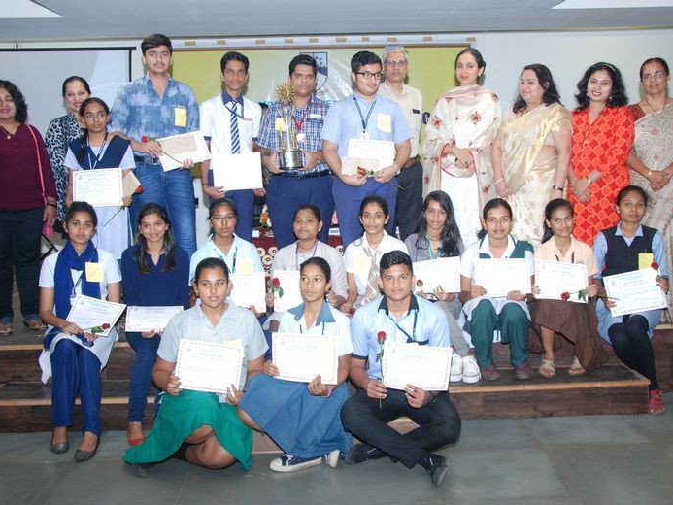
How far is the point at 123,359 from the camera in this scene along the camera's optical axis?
165 inches

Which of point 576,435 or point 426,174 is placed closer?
point 576,435

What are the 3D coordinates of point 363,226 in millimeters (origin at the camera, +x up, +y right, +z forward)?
(162, 171, 4297)

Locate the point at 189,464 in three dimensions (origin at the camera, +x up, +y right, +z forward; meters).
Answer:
(-1.06, -0.73, 3.40)

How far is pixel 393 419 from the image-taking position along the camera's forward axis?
346 centimetres

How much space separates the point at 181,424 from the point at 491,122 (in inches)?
111

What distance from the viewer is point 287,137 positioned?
4.52m

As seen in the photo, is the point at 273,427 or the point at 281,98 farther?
the point at 281,98

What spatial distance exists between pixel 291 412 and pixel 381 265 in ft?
2.80

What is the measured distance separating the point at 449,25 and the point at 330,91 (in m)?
1.51

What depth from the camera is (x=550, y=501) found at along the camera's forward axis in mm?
2939

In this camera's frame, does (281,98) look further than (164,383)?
Yes

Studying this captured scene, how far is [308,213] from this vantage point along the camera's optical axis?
4.04 m

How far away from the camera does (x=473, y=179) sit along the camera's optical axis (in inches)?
181

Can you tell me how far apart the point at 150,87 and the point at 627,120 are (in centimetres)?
310

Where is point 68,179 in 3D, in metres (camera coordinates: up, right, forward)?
(0.49, -1.79, 4.54)

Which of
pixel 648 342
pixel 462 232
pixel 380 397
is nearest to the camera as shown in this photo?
pixel 380 397

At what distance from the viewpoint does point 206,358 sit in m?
3.24

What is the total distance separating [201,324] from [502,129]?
2450mm

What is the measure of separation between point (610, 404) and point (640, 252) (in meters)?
0.93

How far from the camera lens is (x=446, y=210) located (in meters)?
4.16

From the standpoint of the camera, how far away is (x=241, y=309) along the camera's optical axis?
11.4 ft

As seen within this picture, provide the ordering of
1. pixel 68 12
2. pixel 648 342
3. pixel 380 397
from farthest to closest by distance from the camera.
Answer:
1. pixel 68 12
2. pixel 648 342
3. pixel 380 397
